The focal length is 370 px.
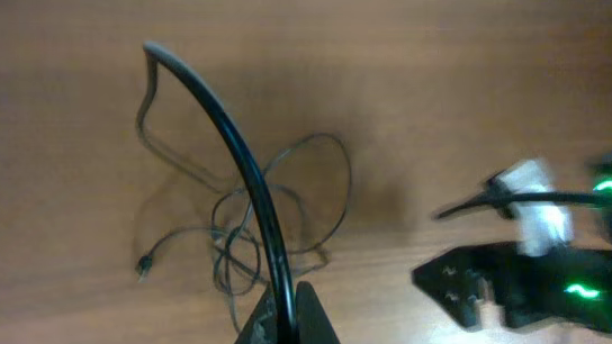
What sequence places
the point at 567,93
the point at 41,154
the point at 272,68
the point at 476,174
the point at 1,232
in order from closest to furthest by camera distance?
the point at 1,232 < the point at 41,154 < the point at 272,68 < the point at 476,174 < the point at 567,93

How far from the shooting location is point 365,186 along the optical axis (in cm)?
49.1

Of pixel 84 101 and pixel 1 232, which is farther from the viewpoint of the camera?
pixel 84 101

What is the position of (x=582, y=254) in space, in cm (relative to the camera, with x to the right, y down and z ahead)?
(21.2, 6.3, 28.3)

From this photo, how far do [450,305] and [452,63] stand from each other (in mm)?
398

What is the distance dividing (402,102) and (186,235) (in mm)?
349

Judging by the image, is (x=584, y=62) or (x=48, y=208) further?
(x=584, y=62)

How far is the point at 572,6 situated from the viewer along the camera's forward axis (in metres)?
0.68

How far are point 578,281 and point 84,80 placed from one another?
535mm

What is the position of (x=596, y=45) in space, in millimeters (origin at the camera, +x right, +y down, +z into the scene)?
(525, -229, 667)

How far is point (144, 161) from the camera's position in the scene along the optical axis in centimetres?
43.0

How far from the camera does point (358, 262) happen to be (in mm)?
464

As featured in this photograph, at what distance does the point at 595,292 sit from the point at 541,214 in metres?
0.07

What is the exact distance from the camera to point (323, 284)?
0.45 metres

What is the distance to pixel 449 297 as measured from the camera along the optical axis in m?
0.32

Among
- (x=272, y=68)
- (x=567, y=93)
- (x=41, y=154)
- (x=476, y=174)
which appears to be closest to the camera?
(x=41, y=154)

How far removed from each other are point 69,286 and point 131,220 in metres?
0.09

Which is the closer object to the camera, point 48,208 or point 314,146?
point 48,208

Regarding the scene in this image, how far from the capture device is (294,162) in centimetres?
47.5

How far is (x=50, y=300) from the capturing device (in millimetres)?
373

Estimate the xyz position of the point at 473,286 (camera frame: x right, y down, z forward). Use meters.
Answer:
(0.141, 0.096, 0.310)

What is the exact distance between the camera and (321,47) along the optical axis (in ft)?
1.73

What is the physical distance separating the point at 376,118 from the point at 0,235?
18.50 inches
